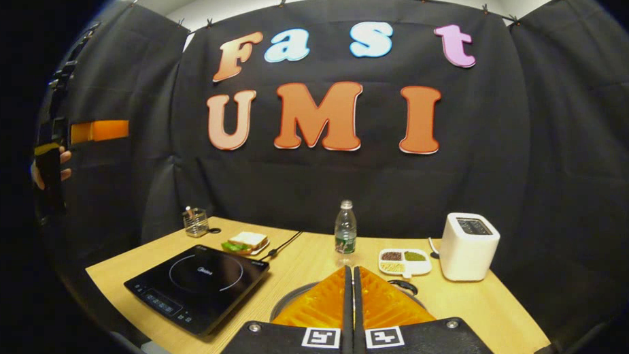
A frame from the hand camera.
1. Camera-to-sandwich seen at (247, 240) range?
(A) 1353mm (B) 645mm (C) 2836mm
(B) 645mm
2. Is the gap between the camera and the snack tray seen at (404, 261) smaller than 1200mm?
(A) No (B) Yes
(B) Yes
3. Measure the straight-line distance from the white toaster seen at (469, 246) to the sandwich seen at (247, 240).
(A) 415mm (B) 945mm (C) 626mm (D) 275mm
(C) 626mm
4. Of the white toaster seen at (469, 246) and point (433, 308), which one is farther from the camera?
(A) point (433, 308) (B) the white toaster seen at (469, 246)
(B) the white toaster seen at (469, 246)
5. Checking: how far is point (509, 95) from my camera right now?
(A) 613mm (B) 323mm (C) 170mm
(A) 613mm
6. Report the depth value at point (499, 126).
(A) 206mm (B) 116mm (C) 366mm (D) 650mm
(D) 650mm
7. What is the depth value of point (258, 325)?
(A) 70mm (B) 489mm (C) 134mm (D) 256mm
(A) 70mm
